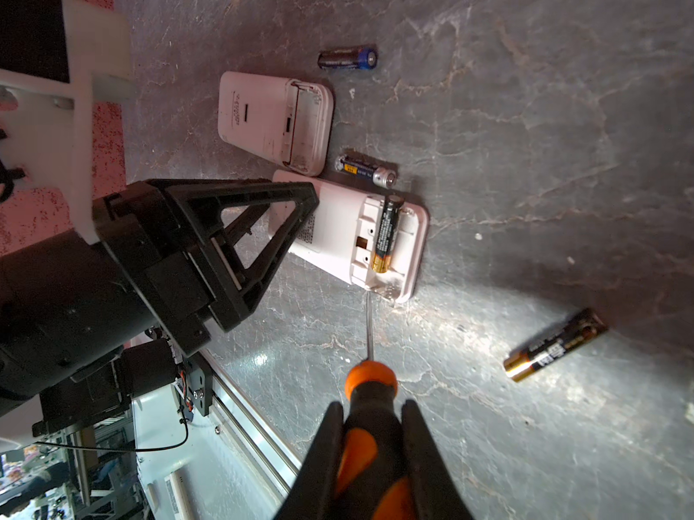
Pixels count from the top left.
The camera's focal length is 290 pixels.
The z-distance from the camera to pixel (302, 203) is 0.182 metres.
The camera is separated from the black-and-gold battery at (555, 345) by 0.113 metres.
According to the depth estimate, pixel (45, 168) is 0.132 metres from the camera.
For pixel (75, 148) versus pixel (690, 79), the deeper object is pixel (75, 148).
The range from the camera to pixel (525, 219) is 0.122 metres.
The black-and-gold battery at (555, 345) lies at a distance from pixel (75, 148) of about 0.210 metres.
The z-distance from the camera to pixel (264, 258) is 0.171 metres.
